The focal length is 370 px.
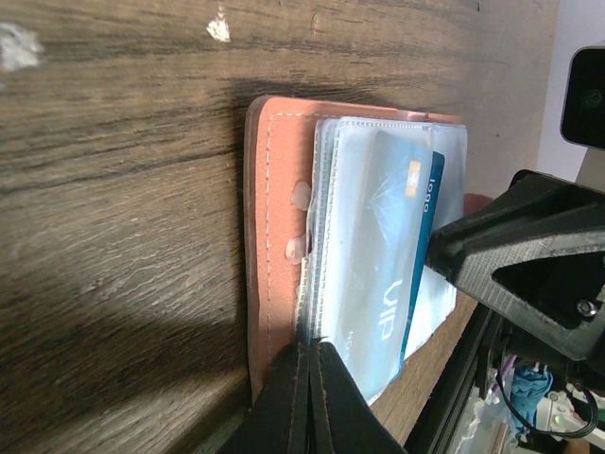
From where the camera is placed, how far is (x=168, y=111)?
6.1 cm

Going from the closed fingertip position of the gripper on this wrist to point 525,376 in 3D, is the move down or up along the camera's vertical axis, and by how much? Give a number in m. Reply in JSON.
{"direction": "down", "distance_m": 0.265}

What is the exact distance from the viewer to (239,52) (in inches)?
2.80

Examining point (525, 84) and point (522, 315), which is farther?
point (525, 84)

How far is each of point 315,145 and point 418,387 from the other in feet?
0.590

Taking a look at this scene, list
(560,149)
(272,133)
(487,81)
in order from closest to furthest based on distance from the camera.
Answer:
(272,133), (487,81), (560,149)

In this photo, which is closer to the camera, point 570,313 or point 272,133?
point 272,133

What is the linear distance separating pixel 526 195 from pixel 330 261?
0.118 m

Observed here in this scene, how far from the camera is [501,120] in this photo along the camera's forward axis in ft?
0.965

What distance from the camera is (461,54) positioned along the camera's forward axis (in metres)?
0.186

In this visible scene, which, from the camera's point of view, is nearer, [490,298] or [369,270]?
[369,270]

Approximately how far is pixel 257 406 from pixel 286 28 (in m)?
0.077

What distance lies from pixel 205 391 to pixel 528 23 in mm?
408

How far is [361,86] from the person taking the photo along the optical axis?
11.0cm

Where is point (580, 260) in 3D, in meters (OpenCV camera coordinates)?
(0.112, 0.012, 0.150)

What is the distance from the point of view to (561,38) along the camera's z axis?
551 millimetres

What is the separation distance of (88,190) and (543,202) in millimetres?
171

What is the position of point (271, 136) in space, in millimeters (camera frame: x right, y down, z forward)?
(-7, -18, 72)

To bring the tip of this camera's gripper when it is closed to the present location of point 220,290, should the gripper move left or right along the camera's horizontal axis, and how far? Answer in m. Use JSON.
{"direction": "left", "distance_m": 0.018}

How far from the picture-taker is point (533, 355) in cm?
39.8

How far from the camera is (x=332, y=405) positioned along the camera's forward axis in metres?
0.063

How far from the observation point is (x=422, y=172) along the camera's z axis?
0.119m

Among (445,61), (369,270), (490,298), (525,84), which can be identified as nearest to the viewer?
(369,270)

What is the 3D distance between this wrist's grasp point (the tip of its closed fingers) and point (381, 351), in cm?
3.6

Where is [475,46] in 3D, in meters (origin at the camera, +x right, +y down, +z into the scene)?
(0.094, -0.102, 0.205)

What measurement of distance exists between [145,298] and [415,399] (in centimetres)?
19.2

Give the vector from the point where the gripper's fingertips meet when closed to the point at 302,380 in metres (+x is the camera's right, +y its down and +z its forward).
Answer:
(-0.001, -0.005, -0.022)
